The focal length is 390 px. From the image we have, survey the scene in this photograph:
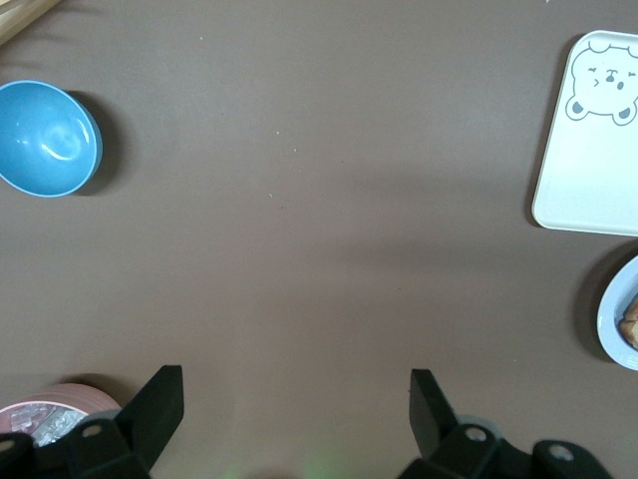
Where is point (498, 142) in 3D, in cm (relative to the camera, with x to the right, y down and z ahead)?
(24.9, -14.3, 54.1)

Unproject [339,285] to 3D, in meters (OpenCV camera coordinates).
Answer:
(0.026, 0.063, 0.584)

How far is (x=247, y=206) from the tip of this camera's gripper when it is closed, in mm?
409

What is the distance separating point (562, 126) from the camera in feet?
1.765

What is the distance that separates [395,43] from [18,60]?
477mm

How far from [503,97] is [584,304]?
1.174ft

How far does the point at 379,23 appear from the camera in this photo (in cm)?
49.4

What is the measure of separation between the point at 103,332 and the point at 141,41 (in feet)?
1.364

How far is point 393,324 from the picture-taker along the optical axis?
23.87 inches

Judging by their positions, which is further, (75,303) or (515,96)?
(75,303)

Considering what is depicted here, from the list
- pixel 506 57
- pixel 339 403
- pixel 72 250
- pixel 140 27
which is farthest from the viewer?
pixel 339 403

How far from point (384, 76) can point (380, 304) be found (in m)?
0.327

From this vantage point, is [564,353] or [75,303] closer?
[75,303]

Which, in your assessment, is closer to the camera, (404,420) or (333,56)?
(333,56)

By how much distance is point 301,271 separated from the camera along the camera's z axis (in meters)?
0.575

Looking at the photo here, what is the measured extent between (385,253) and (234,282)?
0.227 meters

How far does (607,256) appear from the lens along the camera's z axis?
1.961ft

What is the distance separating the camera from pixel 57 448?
104 millimetres

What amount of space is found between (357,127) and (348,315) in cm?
27.9

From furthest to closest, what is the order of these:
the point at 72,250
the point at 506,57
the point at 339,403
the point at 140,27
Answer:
the point at 339,403, the point at 72,250, the point at 506,57, the point at 140,27

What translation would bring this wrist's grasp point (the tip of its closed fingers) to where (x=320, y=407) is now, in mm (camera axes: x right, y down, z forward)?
(8, 209, 473)

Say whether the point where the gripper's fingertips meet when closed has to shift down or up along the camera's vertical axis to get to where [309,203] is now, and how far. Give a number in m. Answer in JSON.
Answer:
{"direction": "up", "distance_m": 0.120}

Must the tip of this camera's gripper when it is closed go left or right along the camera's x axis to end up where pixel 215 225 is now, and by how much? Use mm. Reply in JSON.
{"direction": "left", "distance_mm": 141}

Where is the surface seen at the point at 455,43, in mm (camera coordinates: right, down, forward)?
(175, -264, 505)

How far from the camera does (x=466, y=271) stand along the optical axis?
59.0cm

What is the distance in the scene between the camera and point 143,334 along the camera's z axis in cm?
58.6

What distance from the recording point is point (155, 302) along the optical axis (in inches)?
22.62
